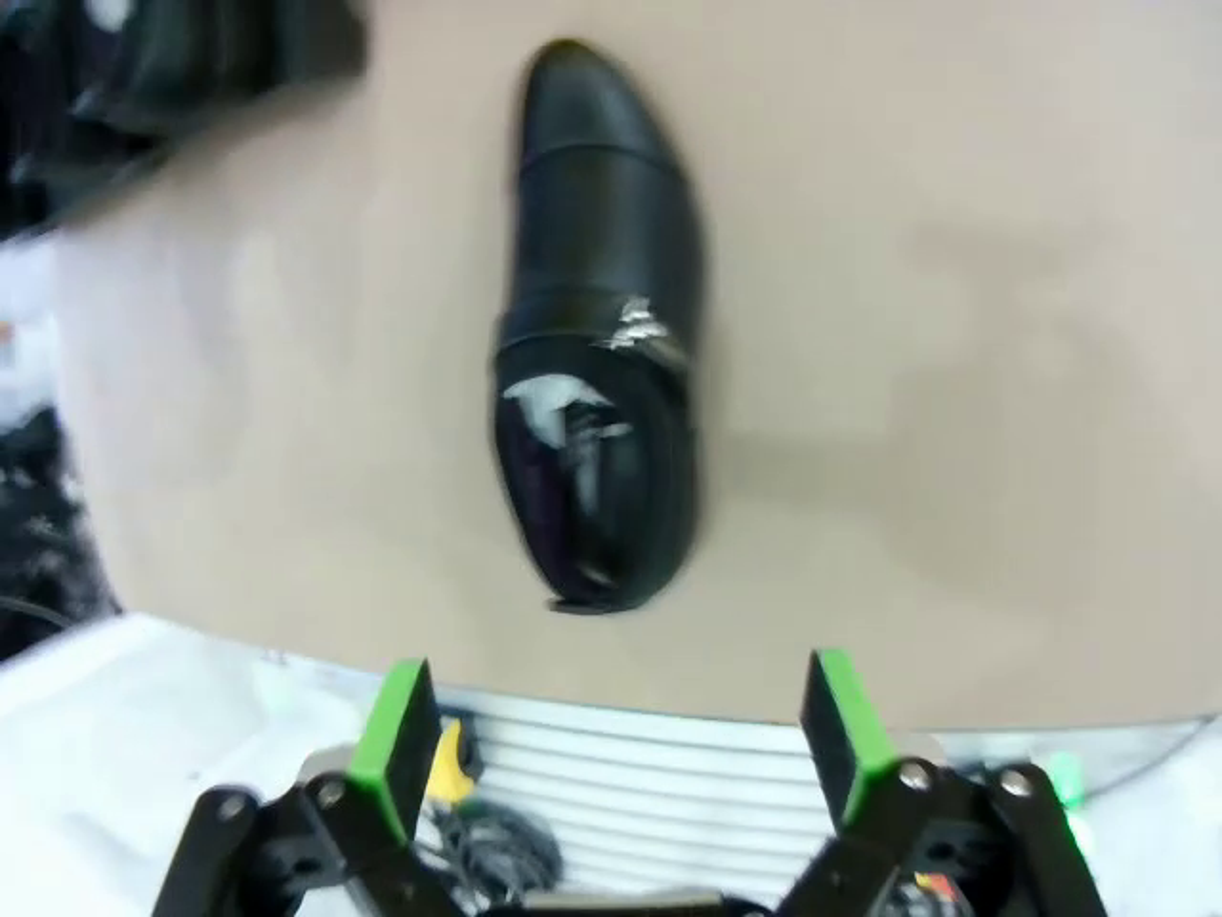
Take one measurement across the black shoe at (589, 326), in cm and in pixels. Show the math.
Real size ≈ 8.7 cm
Opposite edges: (500, 323), (698, 330)
Apparent size = √((698 − 500)² + (330 − 323)²) = 198 px
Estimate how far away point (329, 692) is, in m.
0.69
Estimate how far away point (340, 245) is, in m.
0.40
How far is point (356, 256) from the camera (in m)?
0.40
